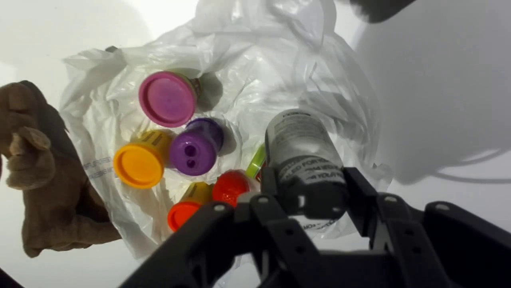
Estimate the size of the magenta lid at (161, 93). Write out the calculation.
Real size ≈ 5.0 cm
Edges: (146, 78), (188, 120)
Size in the image = √((188 − 146)² + (120 − 78)²) = 59 px
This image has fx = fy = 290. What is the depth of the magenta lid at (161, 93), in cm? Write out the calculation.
Distance from the camera = focal length × real size ÷ size in the image = 290 × 5.0 ÷ 59 = 24.6 cm
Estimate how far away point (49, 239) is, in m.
0.319
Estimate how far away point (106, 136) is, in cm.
30.8
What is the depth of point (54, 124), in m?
0.348
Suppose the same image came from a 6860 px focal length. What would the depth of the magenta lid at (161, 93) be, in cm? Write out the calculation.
Distance from the camera = focal length × real size ÷ size in the image = 6860 × 5.0 ÷ 59 = 581.4 cm
